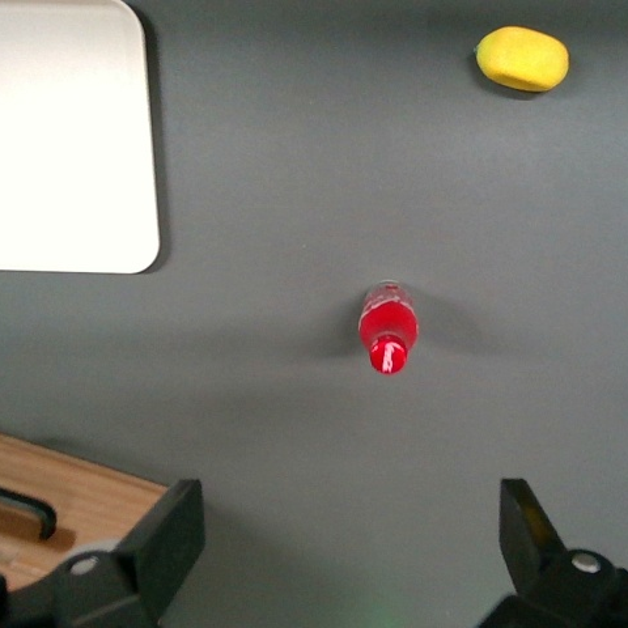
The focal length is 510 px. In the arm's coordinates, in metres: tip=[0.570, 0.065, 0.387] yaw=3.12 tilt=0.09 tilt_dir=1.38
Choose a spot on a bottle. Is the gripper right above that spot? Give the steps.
Bottle: pixel (387, 326)
Where the gripper would land: (375, 284)
Offset right in the image: about 0.013 m
Offset up in the image: about -0.014 m
Image right, in the arm's axes = (cos(yaw), sin(yaw)) = (cos(3.12), sin(3.12)) = (-1.000, 0.022)
Image up, in the arm's axes = (-sin(yaw), cos(yaw)) = (-0.022, -1.000)
Move = offset right * image right + offset up * image up = 0.013 * (-1.000, 0.022) + (-0.014) * (-0.022, -1.000) = (-0.013, 0.014) m
New position = tip + move = (0.570, 0.065) + (-0.013, 0.014) = (0.557, 0.079) m
Distance to move = sqrt((-0.013)^2 + 0.014^2) = 0.019 m
Lined up (within 0.02 m)? 0.019 < 0.02, so yes
